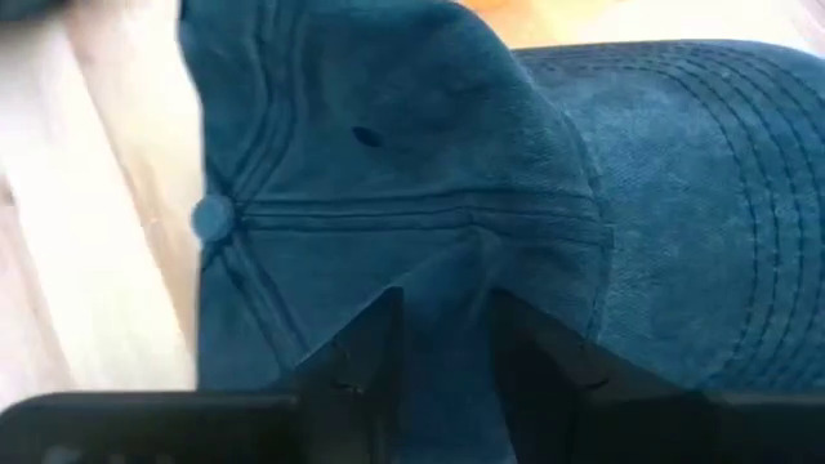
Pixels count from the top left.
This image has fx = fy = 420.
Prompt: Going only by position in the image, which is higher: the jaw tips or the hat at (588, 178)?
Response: The hat at (588, 178).

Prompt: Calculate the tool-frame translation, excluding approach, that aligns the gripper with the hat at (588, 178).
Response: Right by 1.5 inches, up by 1.2 inches.

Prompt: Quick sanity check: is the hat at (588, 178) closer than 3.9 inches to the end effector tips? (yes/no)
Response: Yes.

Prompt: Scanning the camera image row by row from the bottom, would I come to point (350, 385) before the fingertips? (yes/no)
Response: Yes.

